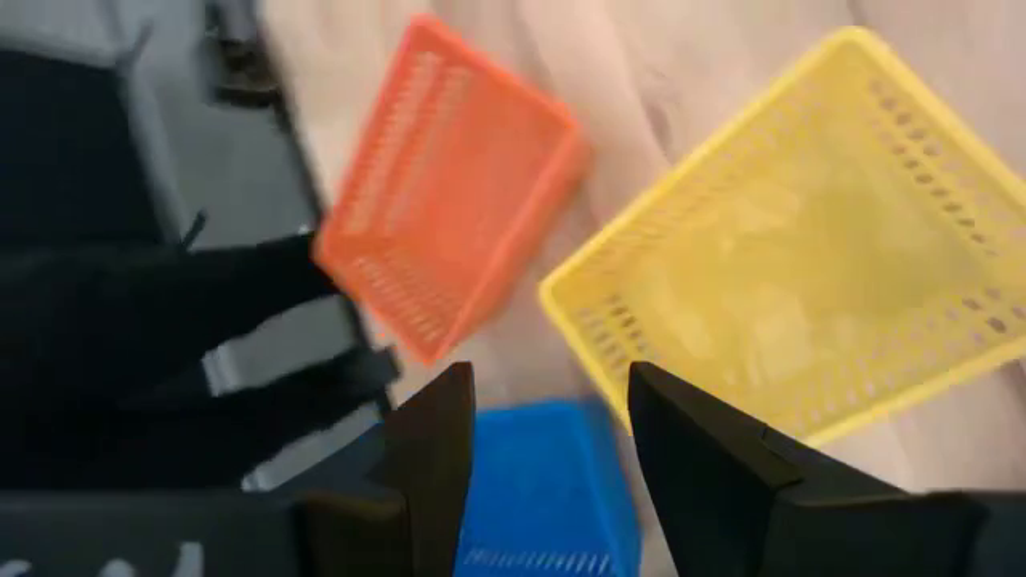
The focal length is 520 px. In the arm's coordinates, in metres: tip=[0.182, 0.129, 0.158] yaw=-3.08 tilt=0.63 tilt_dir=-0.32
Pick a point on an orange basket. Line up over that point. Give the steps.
Orange basket: pixel (472, 153)
Going straight down, the gripper lands at: (728, 291)
Offset right in the image ≈ -0.149 m
Offset up in the image ≈ 0.073 m
Image right, in the arm's axes = (cos(yaw), sin(yaw)) = (cos(-3.08), sin(-3.08)) = (-0.998, -0.062)
Image up, in the arm's axes = (-sin(yaw), cos(yaw)) = (0.062, -0.998)
Move = offset right × image right + offset up × image up = -0.149 × (-0.998, -0.062) + 0.073 × (0.062, -0.998) = (0.153, -0.064) m
Target = tip + move = (0.182, 0.129) + (0.153, -0.064) = (0.335, 0.065) m
Distance to move = √(0.153² + (-0.064)²) = 0.166 m
Already lined up (within 0.02 m)? 0.166 ≥ 0.02, so no
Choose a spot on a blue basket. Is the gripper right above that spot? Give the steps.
Blue basket: pixel (550, 520)
Going straight down, the gripper lands at: (728, 291)
Offset right in the image ≈ -0.093 m
Offset up in the image ≈ -0.149 m
Image right, in the arm's axes = (cos(yaw), sin(yaw)) = (cos(-3.08), sin(-3.08)) = (-0.998, -0.062)
Image up, in the arm's axes = (-sin(yaw), cos(yaw)) = (0.062, -0.998)
Move = offset right × image right + offset up × image up = -0.093 × (-0.998, -0.062) + (-0.149) × (0.062, -0.998) = (0.084, 0.154) m
Target = tip + move = (0.182, 0.129) + (0.084, 0.154) = (0.266, 0.283) m
Distance to move = √(0.084² + 0.154²) = 0.175 m
Lined up (within 0.02 m)? 0.175 ≥ 0.02, so no
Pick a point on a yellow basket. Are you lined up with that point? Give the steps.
Yellow basket: pixel (807, 274)
Going straight down, the gripper lands at: (728, 291)
Offset right in the image ≈ 0.033 m
Offset up in the image ≈ 0.010 m
Image right, in the arm's axes = (cos(yaw), sin(yaw)) = (cos(-3.08), sin(-3.08)) = (-0.998, -0.062)
Image up, in the arm's axes = (-sin(yaw), cos(yaw)) = (0.062, -0.998)
Move = offset right × image right + offset up × image up = 0.033 × (-0.998, -0.062) + 0.010 × (0.062, -0.998) = (-0.032, -0.012) m
Target = tip + move = (0.182, 0.129) + (-0.032, -0.012) = (0.150, 0.117) m
Distance to move = √((-0.032)² + (-0.012)²) = 0.034 m
Lined up (within 0.02 m)? 0.034 ≥ 0.02, so no
